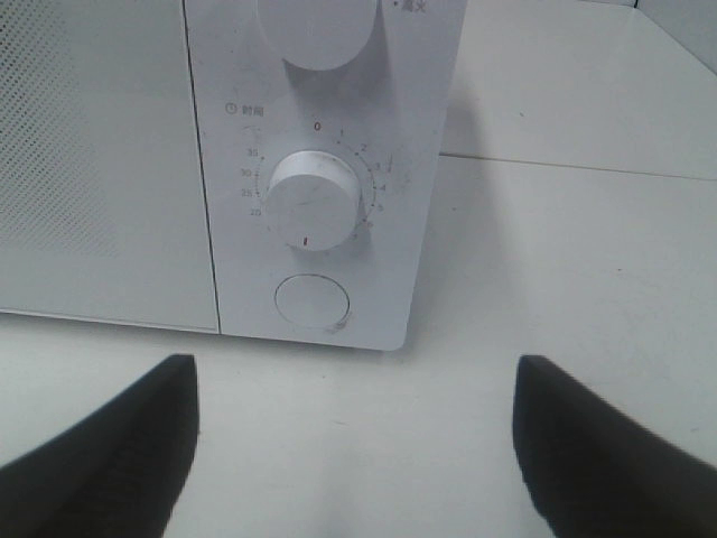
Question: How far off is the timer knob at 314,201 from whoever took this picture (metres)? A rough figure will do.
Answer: 0.21

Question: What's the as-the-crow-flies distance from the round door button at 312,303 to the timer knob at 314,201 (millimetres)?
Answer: 70

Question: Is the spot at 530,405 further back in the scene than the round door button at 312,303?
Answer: no

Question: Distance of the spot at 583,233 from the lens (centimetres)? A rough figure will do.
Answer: 41

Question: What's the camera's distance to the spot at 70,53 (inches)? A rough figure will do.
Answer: 8

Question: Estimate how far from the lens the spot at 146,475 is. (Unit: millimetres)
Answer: 91

